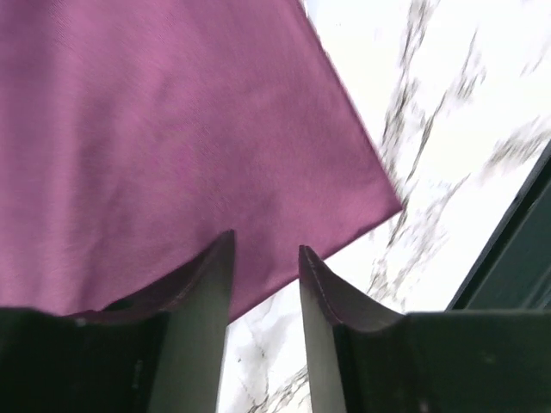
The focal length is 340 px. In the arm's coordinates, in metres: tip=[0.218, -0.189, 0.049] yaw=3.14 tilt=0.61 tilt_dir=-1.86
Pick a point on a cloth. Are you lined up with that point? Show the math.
Cloth: at (167, 124)
Spot straight below the gripper: (255, 232)
Offset right in the picture: about -0.038 m
Offset up in the picture: about 0.055 m
Picture right, in the arm's axes = (cos(yaw), sin(yaw)) = (cos(3.14), sin(3.14)) = (-1.000, 0.002)
Picture up, in the arm's axes = (-sin(yaw), cos(yaw)) = (-0.002, -1.000)
Move = offset right * picture right + offset up * picture up = -0.038 * (-1.000, 0.002) + 0.055 * (-0.002, -1.000) = (0.038, -0.055) m
Goal = tip + move = (0.218, -0.189) + (0.038, -0.055) = (0.256, -0.244) m
Distance to move = sqrt(0.038^2 + (-0.055)^2) = 0.067 m
Lined up (within 0.02 m)? 0.067 >= 0.02, so no
